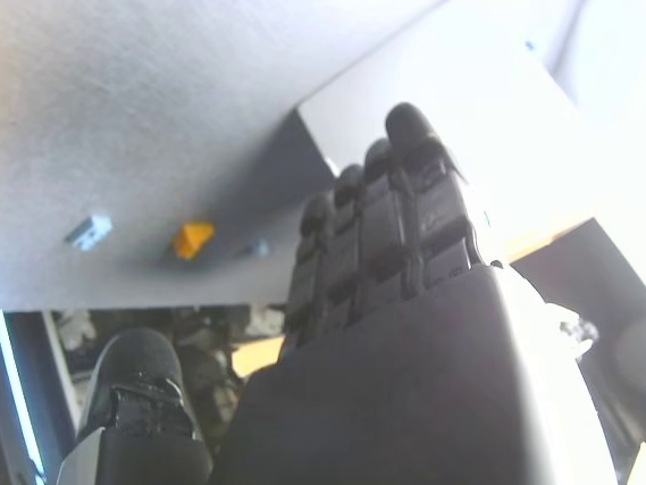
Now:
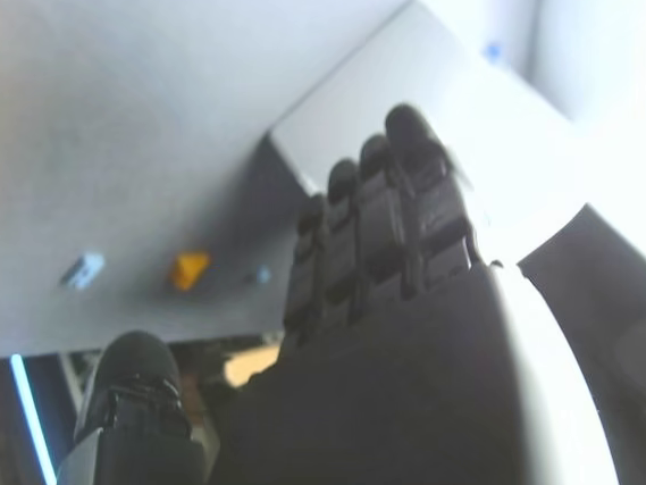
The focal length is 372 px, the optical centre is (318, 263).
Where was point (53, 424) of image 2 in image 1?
[34, 379]
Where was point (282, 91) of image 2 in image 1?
[319, 66]
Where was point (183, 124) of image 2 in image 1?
[214, 90]
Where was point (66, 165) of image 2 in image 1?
[87, 122]
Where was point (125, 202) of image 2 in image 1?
[141, 166]
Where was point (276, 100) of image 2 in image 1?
[311, 75]
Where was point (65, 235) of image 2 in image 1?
[74, 195]
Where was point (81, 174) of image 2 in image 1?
[101, 133]
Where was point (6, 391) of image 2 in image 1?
out of view
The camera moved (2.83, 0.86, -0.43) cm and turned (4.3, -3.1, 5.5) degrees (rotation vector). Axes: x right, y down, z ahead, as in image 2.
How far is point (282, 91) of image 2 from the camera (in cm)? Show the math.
Same point in image 1: (319, 66)
Lens distortion: small
With the camera's turn undone = (319, 66) rotated by (-4.3, 3.1, -5.5) degrees = (322, 100)
Shift in x = 322 - 282 = 40 px
Pixels from centre = 322 - 318 = 4 px
Depth = (focal length · move right - pixels from centre · move ahead) / shift = (372 · 2.83 - 4 · (-0.43)) / 40 = (1052.76 - (-1.72)) / 40 = 1054.48 / 40 = 26.4 cm
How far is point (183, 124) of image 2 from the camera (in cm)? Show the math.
Same point in image 1: (214, 90)
Lens distortion: small
With the camera's turn undone = (214, 90) rotated by (-4.3, 3.1, -5.5) degrees = (224, 134)
Shift in x = 224 - 183 = 41 px
Pixels from centre = 224 - 318 = -94 px
Depth = (focal length · move right - pixels from centre · move ahead) / shift = (372 · 2.83 - (-94) · (-0.43)) / 41 = (1052.76 - 40.42) / 41 = 1012.34 / 41 = 24.7 cm
